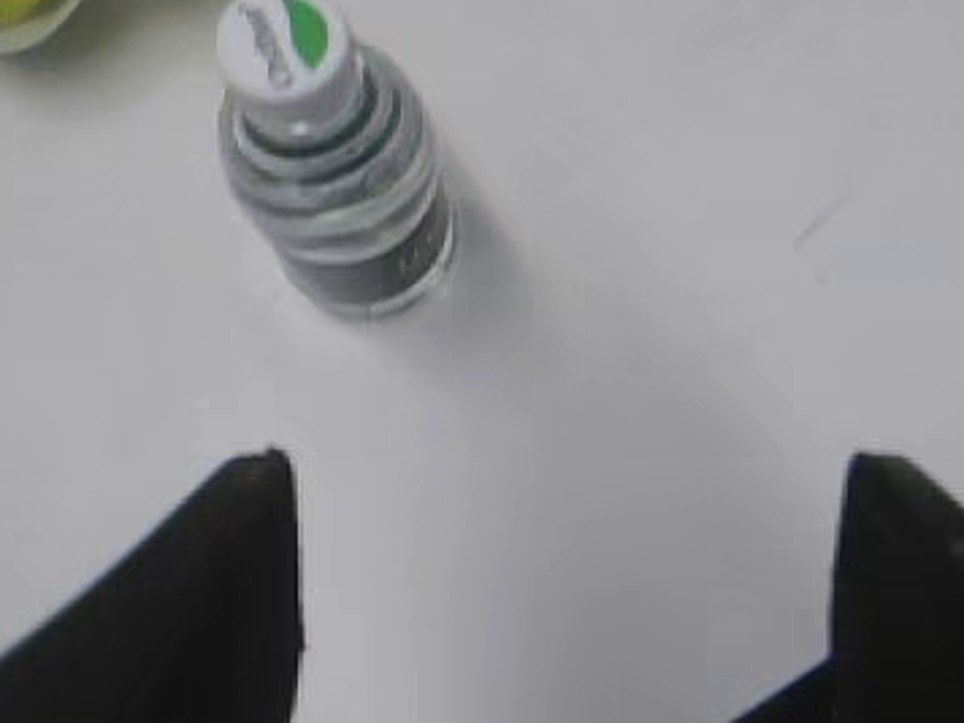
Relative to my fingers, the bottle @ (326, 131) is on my left.
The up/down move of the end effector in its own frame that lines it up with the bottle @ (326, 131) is 2.7 centimeters down.
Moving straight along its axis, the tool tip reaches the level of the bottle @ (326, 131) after 21.1 centimeters.
